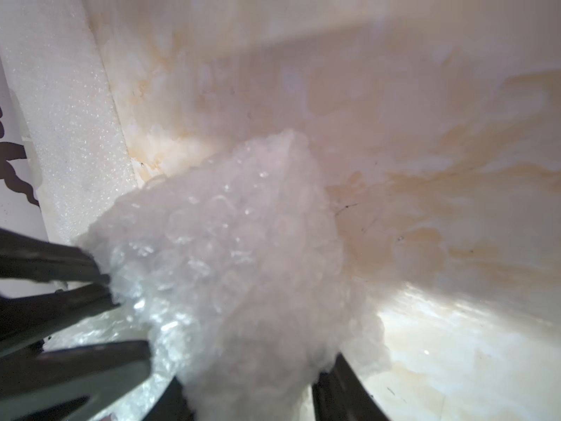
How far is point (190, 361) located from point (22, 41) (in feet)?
1.638

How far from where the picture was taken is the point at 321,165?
0.124 meters

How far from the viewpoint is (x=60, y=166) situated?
0.334 m

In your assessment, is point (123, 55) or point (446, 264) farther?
point (123, 55)

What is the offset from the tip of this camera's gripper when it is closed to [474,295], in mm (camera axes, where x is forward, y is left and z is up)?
(7, -85, 16)

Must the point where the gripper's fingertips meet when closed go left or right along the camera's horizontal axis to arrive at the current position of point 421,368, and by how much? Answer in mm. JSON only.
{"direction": "right", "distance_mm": 75}

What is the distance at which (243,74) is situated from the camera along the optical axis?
13.4cm

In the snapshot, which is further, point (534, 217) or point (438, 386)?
point (438, 386)

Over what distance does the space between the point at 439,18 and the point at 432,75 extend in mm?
18

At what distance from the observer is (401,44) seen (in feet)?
0.311

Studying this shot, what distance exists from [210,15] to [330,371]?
0.176m

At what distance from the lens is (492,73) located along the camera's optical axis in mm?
85

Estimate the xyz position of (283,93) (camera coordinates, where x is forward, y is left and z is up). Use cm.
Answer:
(12.5, -0.1, 5.8)

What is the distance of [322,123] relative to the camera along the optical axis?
0.388 ft

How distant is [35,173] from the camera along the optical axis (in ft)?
1.417

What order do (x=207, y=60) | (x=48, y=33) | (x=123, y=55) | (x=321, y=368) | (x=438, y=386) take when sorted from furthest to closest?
(x=48, y=33) > (x=123, y=55) > (x=207, y=60) > (x=438, y=386) > (x=321, y=368)

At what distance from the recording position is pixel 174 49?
0.519ft

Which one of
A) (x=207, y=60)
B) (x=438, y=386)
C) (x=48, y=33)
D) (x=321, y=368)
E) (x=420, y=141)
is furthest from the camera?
(x=48, y=33)

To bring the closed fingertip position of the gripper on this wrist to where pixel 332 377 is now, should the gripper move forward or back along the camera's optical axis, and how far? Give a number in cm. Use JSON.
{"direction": "back", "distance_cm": 2.8}

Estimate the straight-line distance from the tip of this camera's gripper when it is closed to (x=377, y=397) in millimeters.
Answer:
89

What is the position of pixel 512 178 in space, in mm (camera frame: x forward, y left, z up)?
(89, -82, 11)

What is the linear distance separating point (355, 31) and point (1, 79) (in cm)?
69.6

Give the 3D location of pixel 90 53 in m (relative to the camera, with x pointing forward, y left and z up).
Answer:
(0.216, 0.187, 0.143)

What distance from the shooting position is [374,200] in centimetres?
11.4

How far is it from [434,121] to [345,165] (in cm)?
3.8

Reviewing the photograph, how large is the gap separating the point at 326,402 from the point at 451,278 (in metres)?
0.075

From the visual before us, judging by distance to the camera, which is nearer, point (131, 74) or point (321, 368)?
point (321, 368)
